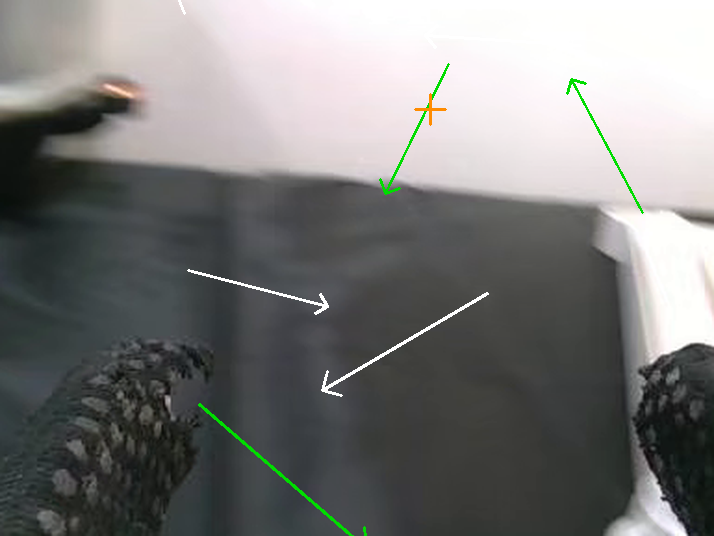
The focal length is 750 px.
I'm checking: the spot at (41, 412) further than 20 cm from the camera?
no
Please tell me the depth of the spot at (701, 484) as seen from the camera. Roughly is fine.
Looking through the camera, the spot at (701, 484) is about 8 cm away.
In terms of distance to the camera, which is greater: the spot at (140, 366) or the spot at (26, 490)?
Measured from the camera, the farther of the spot at (140, 366) and the spot at (26, 490) is the spot at (140, 366).
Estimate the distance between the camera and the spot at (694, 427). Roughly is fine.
The estimated depth of the spot at (694, 427) from the camera is 9 cm.
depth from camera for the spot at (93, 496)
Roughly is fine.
The spot at (93, 496) appears at a camera distance of 7 cm.
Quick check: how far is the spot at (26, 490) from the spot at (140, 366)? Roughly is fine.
As the crow flies, the spot at (26, 490) to the spot at (140, 366) is 2 cm.
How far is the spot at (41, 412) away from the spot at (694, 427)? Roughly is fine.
The 3D distance between the spot at (41, 412) and the spot at (694, 427) comes to 7 cm.
